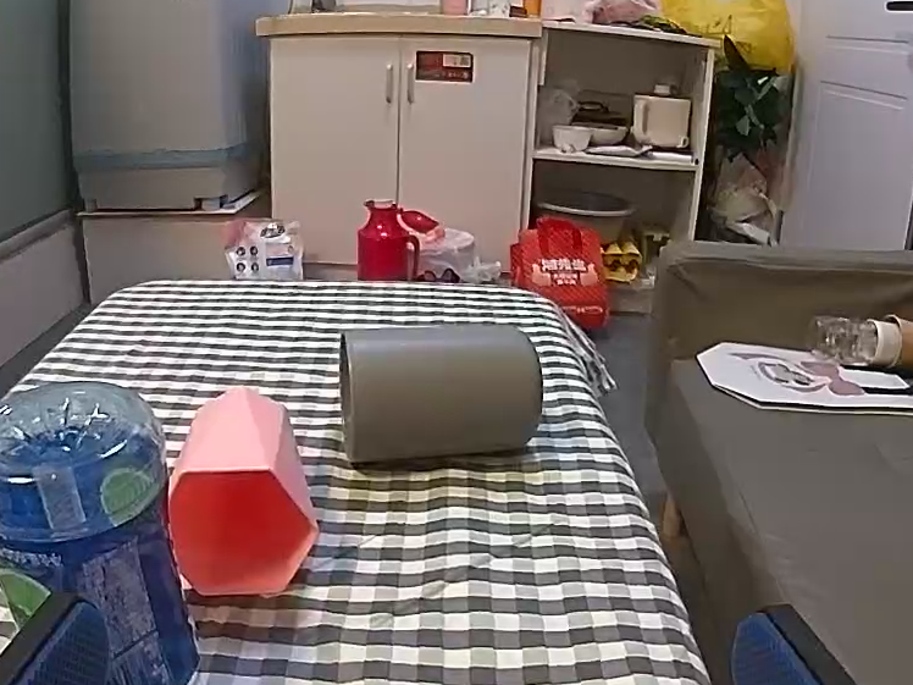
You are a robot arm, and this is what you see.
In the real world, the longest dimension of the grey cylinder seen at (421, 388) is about 10.3 cm.
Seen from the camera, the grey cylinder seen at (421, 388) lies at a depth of 37.3 cm.
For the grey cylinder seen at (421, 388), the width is 6.7 cm.
